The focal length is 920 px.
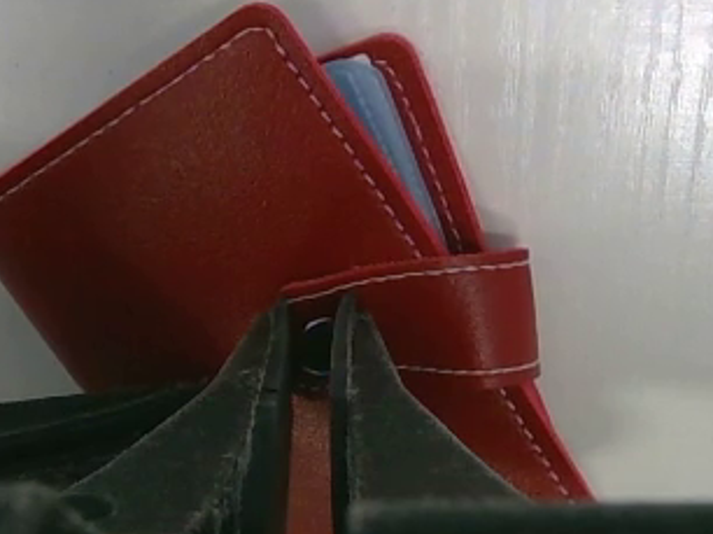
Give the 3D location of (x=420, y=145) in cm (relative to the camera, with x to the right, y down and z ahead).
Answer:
(0.9, -1.8, 13.5)

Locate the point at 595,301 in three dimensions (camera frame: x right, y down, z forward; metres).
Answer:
(0.039, 0.006, 0.149)

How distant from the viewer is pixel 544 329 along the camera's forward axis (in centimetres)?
15.2

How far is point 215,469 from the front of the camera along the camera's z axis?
87 millimetres

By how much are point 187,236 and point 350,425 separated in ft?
0.173

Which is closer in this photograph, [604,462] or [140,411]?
[140,411]

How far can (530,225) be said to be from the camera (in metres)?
0.144

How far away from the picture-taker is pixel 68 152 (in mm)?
136

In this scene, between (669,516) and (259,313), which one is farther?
(259,313)

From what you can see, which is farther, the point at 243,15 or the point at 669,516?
the point at 243,15

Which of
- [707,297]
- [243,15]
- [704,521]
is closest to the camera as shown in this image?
[704,521]

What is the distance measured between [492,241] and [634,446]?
0.047 metres

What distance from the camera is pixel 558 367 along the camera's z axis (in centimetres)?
15.6

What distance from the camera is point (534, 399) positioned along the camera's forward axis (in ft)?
0.479

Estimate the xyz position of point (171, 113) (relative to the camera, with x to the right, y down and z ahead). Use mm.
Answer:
(-27, -22, 130)

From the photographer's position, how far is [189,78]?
0.420ft

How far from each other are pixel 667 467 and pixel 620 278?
39mm

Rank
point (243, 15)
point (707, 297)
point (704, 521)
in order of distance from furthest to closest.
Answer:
point (707, 297), point (243, 15), point (704, 521)

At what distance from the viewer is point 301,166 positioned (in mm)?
131

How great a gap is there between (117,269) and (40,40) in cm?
3.7

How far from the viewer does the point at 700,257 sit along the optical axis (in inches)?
5.62
